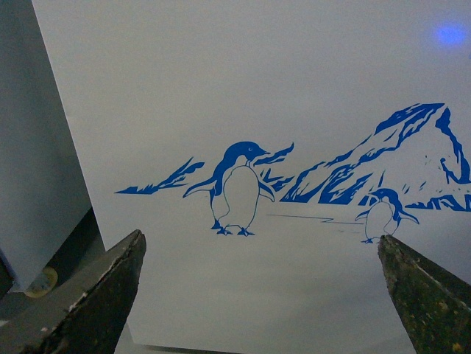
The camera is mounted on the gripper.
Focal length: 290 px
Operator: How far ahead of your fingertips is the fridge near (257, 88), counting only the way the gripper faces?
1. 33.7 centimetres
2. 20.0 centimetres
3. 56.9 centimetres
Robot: 2. 20.0 centimetres
